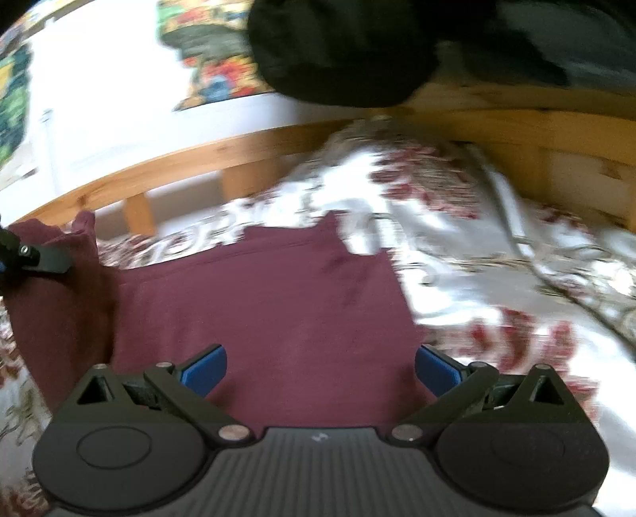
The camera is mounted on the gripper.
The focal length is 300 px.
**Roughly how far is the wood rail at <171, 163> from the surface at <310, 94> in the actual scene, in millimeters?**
276

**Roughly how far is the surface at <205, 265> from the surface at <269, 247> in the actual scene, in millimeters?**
81

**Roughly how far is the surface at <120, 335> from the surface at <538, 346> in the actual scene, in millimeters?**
363

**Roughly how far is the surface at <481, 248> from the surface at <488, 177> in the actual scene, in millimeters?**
135

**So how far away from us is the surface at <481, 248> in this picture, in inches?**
10.0

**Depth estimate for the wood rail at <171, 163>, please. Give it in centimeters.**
43.3

